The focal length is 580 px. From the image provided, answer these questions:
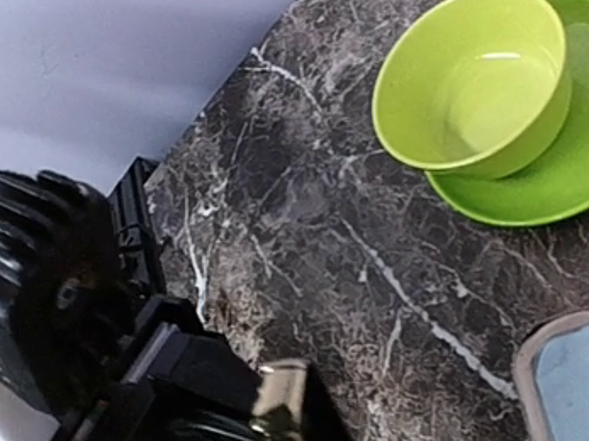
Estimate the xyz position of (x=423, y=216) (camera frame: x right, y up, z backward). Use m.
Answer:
(0.076, 0.003, -0.337)

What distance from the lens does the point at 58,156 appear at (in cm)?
64.2

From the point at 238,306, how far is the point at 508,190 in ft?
0.73

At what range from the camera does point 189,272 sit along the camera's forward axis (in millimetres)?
499

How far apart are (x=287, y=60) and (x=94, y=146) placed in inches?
10.54

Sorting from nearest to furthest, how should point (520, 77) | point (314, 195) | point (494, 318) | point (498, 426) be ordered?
1. point (498, 426)
2. point (494, 318)
3. point (520, 77)
4. point (314, 195)

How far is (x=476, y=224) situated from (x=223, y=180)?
0.858 feet

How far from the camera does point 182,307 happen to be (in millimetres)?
190

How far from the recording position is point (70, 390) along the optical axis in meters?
0.12

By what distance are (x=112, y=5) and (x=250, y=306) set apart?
0.34m

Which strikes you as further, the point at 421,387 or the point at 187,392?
the point at 421,387

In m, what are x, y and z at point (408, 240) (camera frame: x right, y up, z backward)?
(0.067, -0.011, -0.339)

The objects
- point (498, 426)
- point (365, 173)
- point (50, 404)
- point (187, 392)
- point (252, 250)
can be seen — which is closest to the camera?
point (50, 404)

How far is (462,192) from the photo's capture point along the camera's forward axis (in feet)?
1.00

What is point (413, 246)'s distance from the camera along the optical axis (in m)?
0.33

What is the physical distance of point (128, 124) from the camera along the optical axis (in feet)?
2.09

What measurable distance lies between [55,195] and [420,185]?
27.2cm

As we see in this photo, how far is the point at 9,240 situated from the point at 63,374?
0.116ft

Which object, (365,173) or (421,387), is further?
(365,173)

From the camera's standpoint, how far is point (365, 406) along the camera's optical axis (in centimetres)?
31.6

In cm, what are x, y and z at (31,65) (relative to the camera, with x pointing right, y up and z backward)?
(-27.8, 16.3, -55.7)

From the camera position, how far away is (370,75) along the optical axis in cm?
42.0
